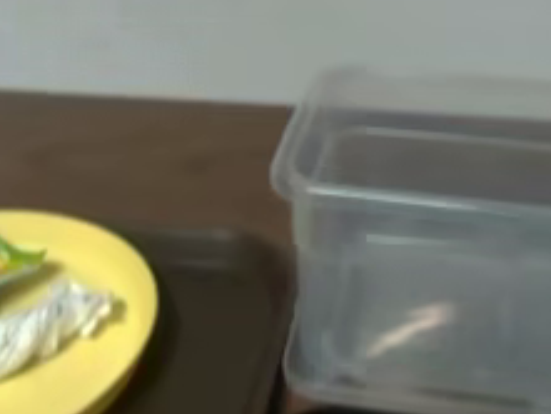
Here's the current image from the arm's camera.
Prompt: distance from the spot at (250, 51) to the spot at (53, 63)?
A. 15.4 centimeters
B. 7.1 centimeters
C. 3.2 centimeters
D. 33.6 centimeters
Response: A

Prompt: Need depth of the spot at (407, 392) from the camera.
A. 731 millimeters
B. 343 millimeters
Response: B

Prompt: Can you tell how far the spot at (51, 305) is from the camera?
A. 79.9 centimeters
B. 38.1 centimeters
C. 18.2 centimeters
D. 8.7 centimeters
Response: B

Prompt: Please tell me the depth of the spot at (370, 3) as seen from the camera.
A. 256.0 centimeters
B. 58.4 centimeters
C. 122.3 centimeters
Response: B

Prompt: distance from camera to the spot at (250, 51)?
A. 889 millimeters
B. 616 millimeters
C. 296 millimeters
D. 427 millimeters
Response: B

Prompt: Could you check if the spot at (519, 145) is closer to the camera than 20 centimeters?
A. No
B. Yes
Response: A

